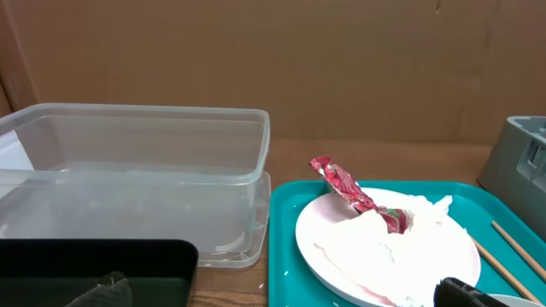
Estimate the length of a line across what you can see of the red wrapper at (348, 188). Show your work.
Actual size ~ 12.7 cm
Edge pixels: (311, 162), (405, 229)
Size in the image = sqrt((405 - 311)**2 + (229 - 162)**2) = 115 px
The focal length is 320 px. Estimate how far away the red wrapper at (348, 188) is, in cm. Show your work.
Depth = focal length * actual size / size in the image = 320 * 12.7 / 115 = 35.3 cm
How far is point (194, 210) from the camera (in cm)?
28.8
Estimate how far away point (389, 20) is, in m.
0.513
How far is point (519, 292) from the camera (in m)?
0.302
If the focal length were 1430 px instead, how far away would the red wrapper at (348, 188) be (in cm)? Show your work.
Depth = focal length * actual size / size in the image = 1430 * 12.7 / 115 = 157.9 cm
